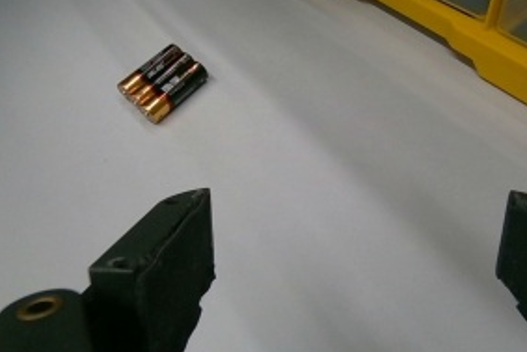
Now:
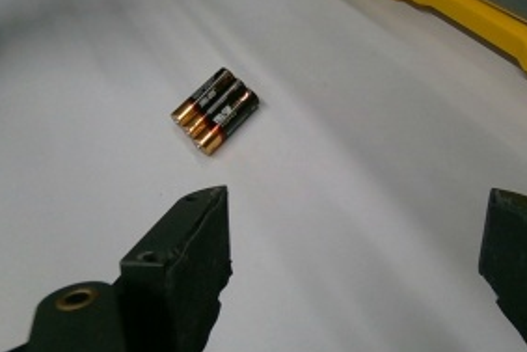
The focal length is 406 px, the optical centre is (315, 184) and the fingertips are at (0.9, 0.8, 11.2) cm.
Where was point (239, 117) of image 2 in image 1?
[188, 88]
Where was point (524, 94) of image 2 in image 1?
[452, 70]
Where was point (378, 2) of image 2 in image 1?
out of view
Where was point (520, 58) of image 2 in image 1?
[448, 37]
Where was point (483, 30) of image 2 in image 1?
[415, 14]
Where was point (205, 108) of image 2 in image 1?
[153, 79]
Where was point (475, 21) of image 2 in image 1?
[409, 6]
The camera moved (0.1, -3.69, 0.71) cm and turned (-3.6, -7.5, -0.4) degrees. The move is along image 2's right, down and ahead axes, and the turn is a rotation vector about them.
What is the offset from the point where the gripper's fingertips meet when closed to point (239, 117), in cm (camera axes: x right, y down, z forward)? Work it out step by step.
Match in image 1: (188, 88)
Lens distortion: small
Without the rotation = (188, 88) rotated by (3.6, 7.5, 0.4) degrees = (244, 63)
Parallax in y = 63 − 117 = -54 px
Pixels from centre = 63 − 184 = -121 px
Depth = (focal length × move down − pixels from centre × move ahead) / parallax = (406 × (-3.69) − (-121) × 0.71) / (-54) = (-1498.14 − (-85.91)) / (-54) = -1412.23 / (-54) = 26.2 cm
Right of the camera = (x − centre x) × depth / focal length = (239 − 315) × 26.2 / 406 = -4.9 cm
Down from the camera = (y − centre y) × depth / focal length = (117 − 184) × 26.2 / 406 = -4.3 cm
From the fingertips = (right, down, depth) − fingertips = (-4.9, -4.3, 26.2) − (0.9, 0.8, 11.2) = (-5.8, -5.1, 15.0) cm
Between the fingers? no
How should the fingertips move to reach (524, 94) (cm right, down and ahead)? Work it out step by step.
Match in image 1: (452, 70)
Lens distortion: small
Without the rotation = (452, 70) rotated by (3.6, 7.5, 0.4) degrees = (519, 36)
Parallax in y = 36 − 94 = -58 px
Pixels from centre = 36 − 184 = -148 px
Depth = (focal length × move down − pixels from centre × move ahead) / parallax = (406 × (-3.69) − (-148) × 0.71) / (-58) = (-1498.14 − (-105.08)) / (-58) = -1393.06 / (-58) = 24.0 cm
Right of the camera = (x − centre x) × depth / focal length = (524 − 315) × 24.0 / 406 = 12.4 cm
Down from the camera = (y − centre y) × depth / focal length = (94 − 184) × 24.0 / 406 = -5.3 cm
From the fingertips = (right, down, depth) − fingertips = (12.4, -5.3, 24.0) − (0.9, 0.8, 11.2) = (11.5, -6.1, 12.8) cm
Between the fingers? no
